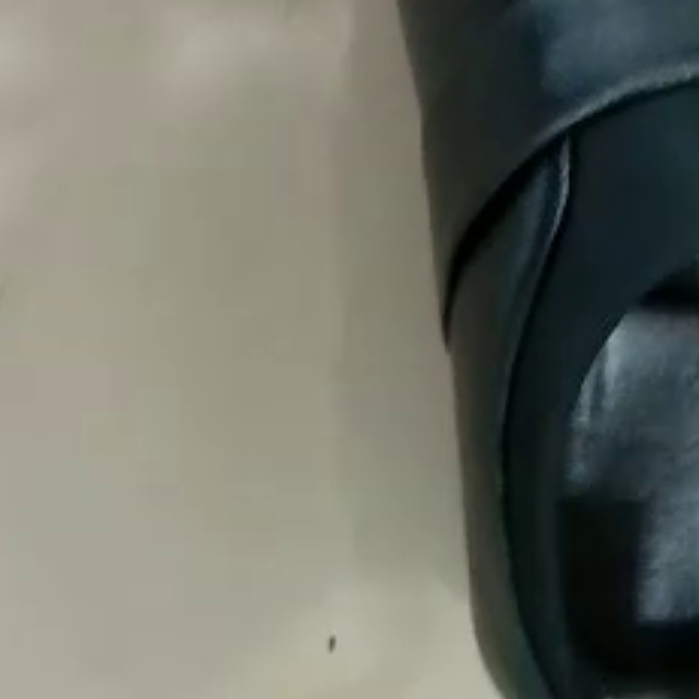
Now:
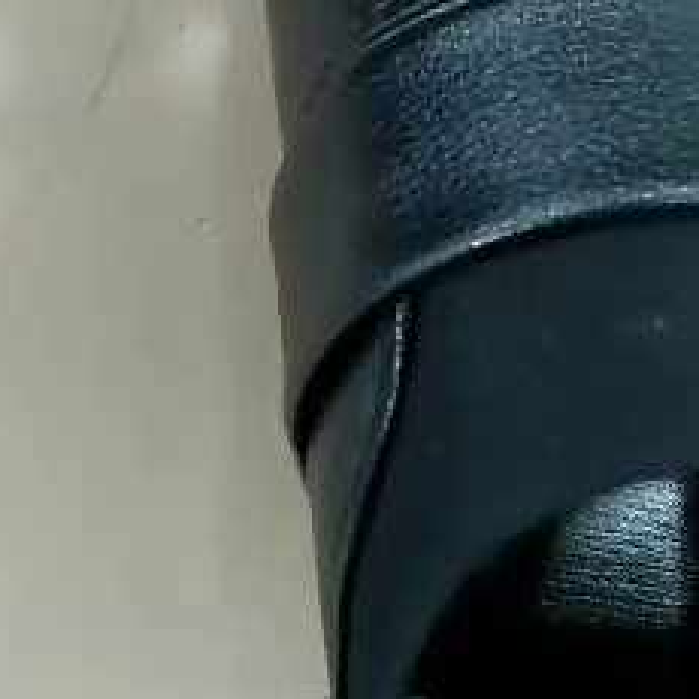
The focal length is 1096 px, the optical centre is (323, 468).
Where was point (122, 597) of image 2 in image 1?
[269, 457]
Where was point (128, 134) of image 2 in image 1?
[300, 60]
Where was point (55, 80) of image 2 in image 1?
[243, 13]
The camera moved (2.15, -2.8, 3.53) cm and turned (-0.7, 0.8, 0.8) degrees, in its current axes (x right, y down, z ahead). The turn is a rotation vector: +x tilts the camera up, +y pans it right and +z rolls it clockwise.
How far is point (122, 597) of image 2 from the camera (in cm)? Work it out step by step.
Match in image 1: (269, 457)
Lens distortion: small
Corrected for the turn = (269, 457) rotated by (0.7, -0.8, -0.8) degrees = (253, 444)
Disparity in y = 444 − 597 = -153 px
Pixels from centre = 444 − 468 = -24 px
Depth = (focal length × move down − pixels from centre × move ahead) / disparity = (1096 × (-2.8) − (-24) × 3.53) / (-153) = (-3068.8 − (-84.72)) / (-153) = -2984.08 / (-153) = 19.5 cm
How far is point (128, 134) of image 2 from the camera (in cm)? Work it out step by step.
Match in image 1: (300, 60)
Lens distortion: too large to triangulate
Estimated depth ≈ 15.9 cm
